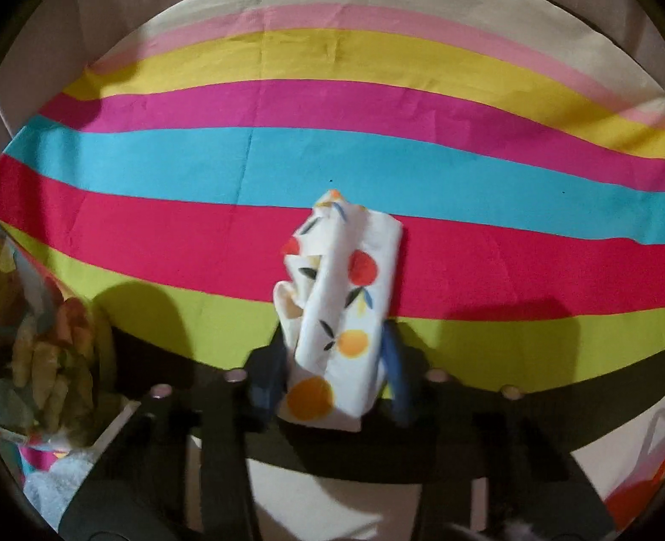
Prompt: Between the patterned cloth located at (343, 299) and the surface at (369, 80), what's the distance, in centimeters? Number only.
Response: 15.8

Prompt: Give an estimate of the distance between the surface at (277, 48) and the surface at (283, 400). Report lengths in centimeters. Number only.
Response: 22.8

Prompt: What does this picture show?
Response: A folded white cloth with a red and orange fruit print is held between dark gripper fingers in front of brightly striped fabric.

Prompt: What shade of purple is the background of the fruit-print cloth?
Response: It isn't purple; its background is white.

Prompt: How far into the scene is the patterned cloth located at (343, 299), counting from the camera, in centimeters? Number only.
Response: 11.6

